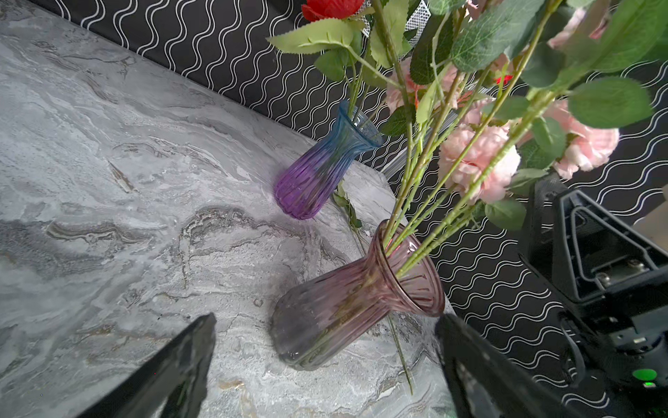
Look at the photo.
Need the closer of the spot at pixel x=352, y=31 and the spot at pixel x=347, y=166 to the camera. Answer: The spot at pixel x=352, y=31.
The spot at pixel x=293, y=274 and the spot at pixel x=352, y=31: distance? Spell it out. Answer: Thirteen inches.
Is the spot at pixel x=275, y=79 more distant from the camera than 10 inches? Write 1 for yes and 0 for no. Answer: 1
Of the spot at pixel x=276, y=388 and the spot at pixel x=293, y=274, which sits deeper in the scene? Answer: The spot at pixel x=293, y=274.
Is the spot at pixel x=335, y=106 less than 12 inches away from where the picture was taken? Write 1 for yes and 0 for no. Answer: 0
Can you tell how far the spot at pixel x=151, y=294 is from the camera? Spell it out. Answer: Ten inches.
